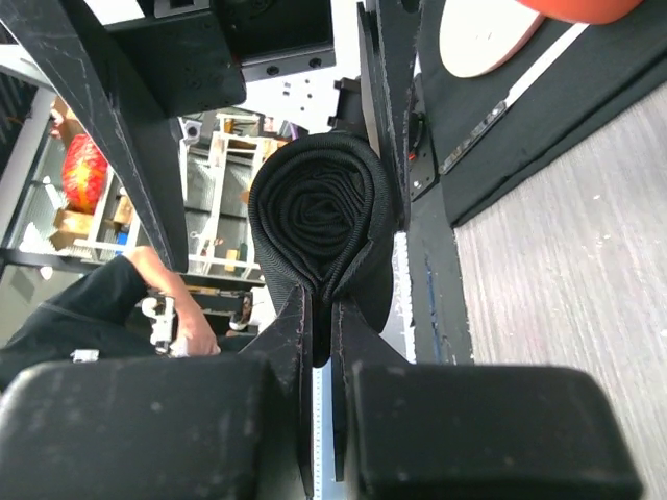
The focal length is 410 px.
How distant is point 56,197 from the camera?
4045 mm

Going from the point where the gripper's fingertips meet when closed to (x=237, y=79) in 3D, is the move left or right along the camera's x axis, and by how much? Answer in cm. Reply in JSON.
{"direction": "left", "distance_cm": 4.0}

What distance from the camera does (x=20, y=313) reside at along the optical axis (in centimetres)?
356.8

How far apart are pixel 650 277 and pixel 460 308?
20.5 centimetres

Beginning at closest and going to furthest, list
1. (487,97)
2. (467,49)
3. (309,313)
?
(309,313) < (487,97) < (467,49)

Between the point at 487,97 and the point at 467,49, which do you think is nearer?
the point at 487,97

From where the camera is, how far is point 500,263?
0.41 m

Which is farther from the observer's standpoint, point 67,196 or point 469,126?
point 67,196

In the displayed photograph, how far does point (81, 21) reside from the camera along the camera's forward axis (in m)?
0.12

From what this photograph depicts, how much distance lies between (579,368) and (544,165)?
0.589 feet

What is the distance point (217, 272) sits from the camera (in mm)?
4122

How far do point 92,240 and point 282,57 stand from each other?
4307 millimetres

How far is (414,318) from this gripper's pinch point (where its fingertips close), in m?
0.42

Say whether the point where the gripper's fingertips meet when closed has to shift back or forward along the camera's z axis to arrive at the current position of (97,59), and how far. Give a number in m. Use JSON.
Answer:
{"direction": "back", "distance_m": 0.021}

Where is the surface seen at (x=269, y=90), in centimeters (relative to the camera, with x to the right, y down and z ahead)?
(-8.0, -19.4, 49.4)

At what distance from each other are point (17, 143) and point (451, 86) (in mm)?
4891

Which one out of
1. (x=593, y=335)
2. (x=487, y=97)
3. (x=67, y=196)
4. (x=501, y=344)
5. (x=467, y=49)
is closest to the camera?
(x=593, y=335)

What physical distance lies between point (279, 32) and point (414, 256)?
0.42 metres

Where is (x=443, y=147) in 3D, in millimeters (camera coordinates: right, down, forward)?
(139, -131, 524)

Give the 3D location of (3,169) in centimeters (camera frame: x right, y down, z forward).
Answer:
(-320.4, -77.6, 390.2)

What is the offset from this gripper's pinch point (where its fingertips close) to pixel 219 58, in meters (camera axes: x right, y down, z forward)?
(-0.044, -0.096, 0.016)

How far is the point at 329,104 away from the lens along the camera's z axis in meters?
0.52

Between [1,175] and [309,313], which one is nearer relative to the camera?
[309,313]

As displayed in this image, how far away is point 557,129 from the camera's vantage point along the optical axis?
350 millimetres

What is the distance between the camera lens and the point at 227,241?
4.26 metres

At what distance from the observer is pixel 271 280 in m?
0.15

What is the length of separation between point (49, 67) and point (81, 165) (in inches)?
176.61
